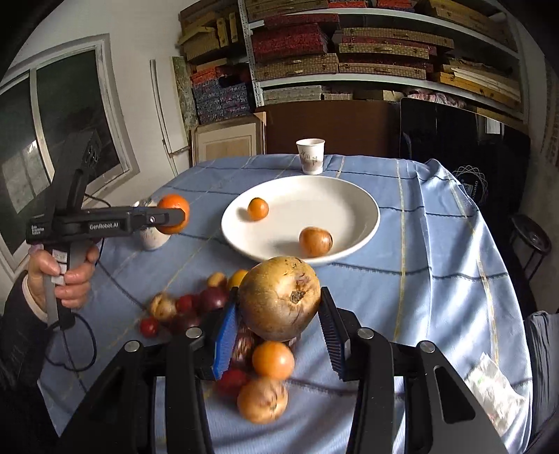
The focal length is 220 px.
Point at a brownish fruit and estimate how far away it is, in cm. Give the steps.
Pixel: (315, 240)
Edge pixels: (299, 242), (332, 242)
Span in pixels = 332 - 299 = 33 px
Actual span ≈ 4.3 cm
Distance = focal length * actual span / span in pixels = 220 * 4.3 / 33 = 28.7 cm
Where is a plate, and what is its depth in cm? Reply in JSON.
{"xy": [335, 199], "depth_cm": 39.9}
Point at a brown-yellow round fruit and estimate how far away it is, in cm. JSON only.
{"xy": [279, 297], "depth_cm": 9.4}
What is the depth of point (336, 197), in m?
0.40
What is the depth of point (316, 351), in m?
0.19
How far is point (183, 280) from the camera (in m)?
0.29
